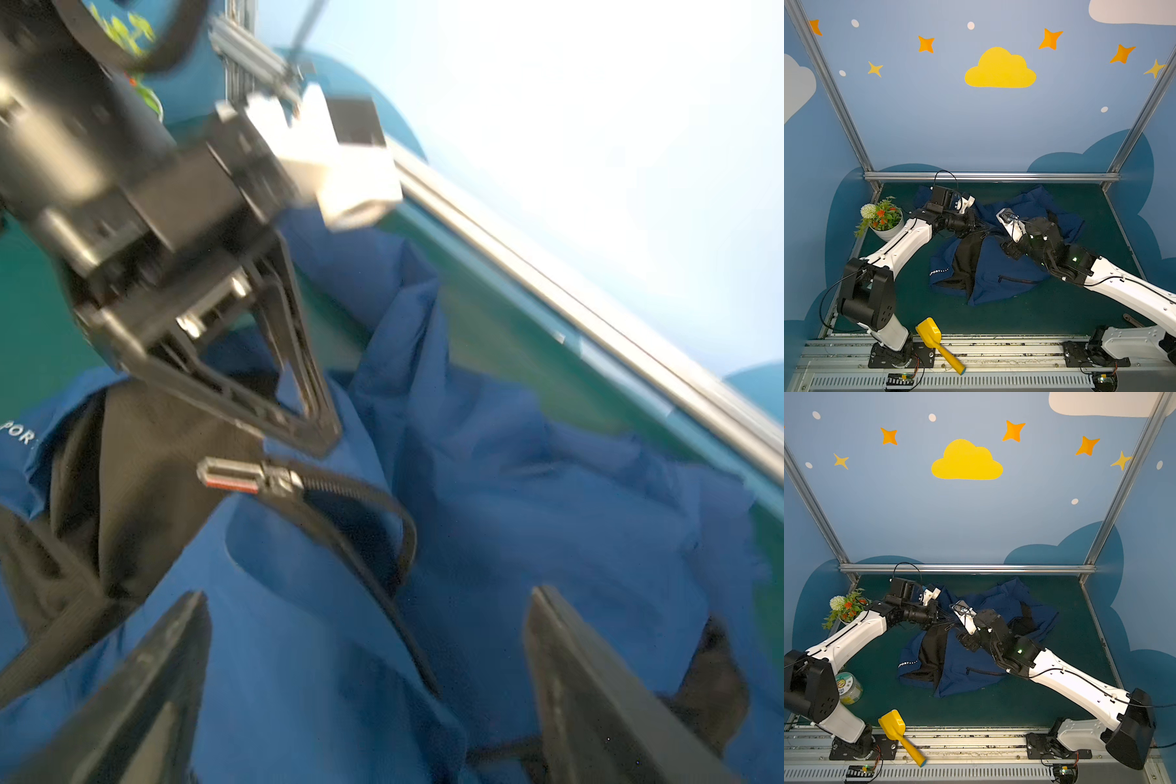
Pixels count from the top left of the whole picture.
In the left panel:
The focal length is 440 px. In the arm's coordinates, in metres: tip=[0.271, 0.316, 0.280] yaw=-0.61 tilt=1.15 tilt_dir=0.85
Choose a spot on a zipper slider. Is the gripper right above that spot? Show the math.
Zipper slider: at (270, 479)
Spot straight below the gripper: (256, 699)
Offset right in the image ≈ -0.017 m (measured parallel to the ground, though from here the point appears right of the landing spot)
Offset up in the image ≈ 0.053 m
Image right, in the arm's axes = (cos(yaw), sin(yaw)) = (cos(-0.61), sin(-0.61)) = (0.820, -0.573)
Image up, in the arm's axes = (-sin(yaw), cos(yaw)) = (0.573, 0.820)
Move = offset right × image right + offset up × image up = -0.017 × (0.820, -0.573) + 0.053 × (0.573, 0.820) = (0.016, 0.053) m
New position = tip + move = (0.271, 0.316) + (0.016, 0.053) = (0.287, 0.369) m
Distance to move = √(0.016² + 0.053²) = 0.055 m
Lined up (within 0.02 m)? 0.055 ≥ 0.02, so no
